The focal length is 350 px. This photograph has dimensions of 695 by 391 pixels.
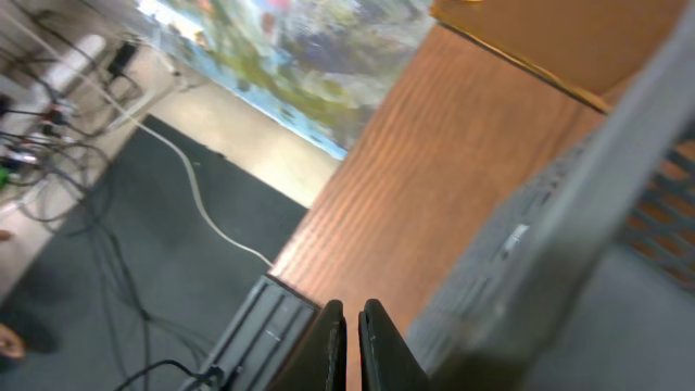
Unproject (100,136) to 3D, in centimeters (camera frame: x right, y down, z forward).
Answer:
(-89.3, -21.3, 124.5)

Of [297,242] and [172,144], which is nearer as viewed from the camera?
[297,242]

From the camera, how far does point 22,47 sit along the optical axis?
1.305 meters

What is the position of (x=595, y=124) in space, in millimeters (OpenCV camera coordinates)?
(274, -80, 391)

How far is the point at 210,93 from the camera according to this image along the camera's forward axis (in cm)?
129.0

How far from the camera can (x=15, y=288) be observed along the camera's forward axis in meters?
1.135

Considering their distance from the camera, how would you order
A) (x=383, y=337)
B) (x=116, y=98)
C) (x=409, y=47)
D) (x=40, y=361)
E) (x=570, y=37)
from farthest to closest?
(x=116, y=98) > (x=40, y=361) > (x=409, y=47) > (x=570, y=37) > (x=383, y=337)

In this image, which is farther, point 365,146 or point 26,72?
point 26,72

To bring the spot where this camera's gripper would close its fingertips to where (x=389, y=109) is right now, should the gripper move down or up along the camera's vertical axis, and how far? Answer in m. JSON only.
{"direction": "up", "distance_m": 0.130}

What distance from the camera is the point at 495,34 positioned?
38.9 centimetres

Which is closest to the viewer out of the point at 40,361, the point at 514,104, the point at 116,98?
the point at 514,104

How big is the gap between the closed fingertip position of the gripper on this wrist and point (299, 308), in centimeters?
25.3

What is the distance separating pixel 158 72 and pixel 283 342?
132.5cm

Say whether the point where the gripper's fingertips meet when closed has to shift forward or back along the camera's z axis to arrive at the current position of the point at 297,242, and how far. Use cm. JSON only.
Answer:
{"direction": "forward", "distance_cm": 26.6}

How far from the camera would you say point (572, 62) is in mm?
367

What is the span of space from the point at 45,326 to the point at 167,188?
1.850 feet

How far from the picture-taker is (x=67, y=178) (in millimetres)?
1207

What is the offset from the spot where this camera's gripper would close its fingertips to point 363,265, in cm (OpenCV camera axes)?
(1.4, 3.7, 26.5)

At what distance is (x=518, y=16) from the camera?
1.159ft

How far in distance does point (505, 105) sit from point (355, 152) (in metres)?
0.178

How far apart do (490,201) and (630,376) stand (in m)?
0.197

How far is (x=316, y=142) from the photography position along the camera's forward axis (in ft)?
3.893

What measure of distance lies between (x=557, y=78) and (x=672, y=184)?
0.195m

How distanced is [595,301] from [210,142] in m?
1.207

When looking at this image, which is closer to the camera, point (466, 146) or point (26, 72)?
point (466, 146)

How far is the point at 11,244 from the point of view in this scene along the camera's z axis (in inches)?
45.96

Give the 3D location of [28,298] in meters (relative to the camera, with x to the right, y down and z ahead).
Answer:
(-1.039, 0.329, 1.126)
